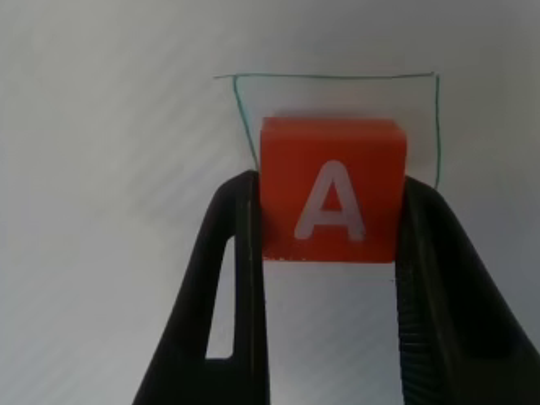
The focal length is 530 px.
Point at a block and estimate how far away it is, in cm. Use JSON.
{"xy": [332, 156], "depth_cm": 10.8}
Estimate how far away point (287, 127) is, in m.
0.111
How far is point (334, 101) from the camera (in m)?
0.126
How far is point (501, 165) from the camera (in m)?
0.131
